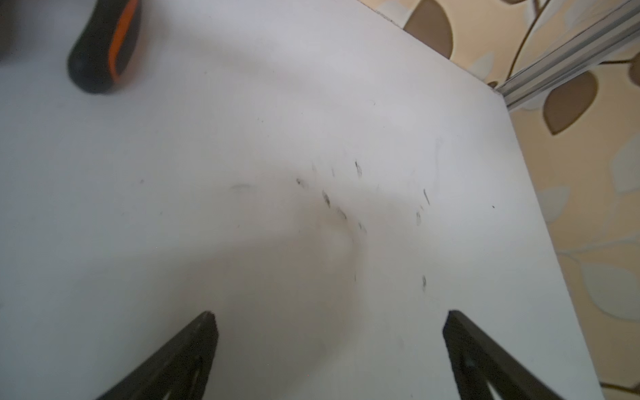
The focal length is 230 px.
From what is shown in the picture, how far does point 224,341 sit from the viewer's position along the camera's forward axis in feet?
0.353

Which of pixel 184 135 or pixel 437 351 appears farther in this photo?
pixel 437 351

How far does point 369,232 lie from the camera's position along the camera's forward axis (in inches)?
6.55

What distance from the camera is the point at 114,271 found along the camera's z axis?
9.8 centimetres

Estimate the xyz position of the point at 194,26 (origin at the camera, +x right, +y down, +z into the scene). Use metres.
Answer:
(-0.083, -0.108, 0.153)

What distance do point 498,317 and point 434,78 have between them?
27.2 cm

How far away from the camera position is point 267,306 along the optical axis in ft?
0.395

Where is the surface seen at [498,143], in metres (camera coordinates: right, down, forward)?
(0.266, -0.079, 0.333)

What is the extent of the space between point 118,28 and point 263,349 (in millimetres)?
167

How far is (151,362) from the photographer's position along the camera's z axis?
70 millimetres

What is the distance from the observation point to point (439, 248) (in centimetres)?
19.6

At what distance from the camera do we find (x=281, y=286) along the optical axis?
4.99 inches

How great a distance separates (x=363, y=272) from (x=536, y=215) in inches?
12.69

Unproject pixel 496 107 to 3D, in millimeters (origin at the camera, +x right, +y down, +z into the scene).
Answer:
(299, -146, 377)

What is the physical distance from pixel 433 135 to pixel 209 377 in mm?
270

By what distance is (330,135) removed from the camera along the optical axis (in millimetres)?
179

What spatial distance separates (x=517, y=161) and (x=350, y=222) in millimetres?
345

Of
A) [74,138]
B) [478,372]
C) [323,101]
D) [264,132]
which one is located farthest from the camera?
[323,101]

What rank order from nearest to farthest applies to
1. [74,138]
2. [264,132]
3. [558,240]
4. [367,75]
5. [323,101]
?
[74,138], [264,132], [323,101], [367,75], [558,240]

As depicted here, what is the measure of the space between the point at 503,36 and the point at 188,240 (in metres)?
0.437

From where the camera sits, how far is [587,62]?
11.89 inches

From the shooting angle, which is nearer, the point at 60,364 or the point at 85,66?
the point at 60,364

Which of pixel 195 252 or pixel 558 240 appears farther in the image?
pixel 558 240
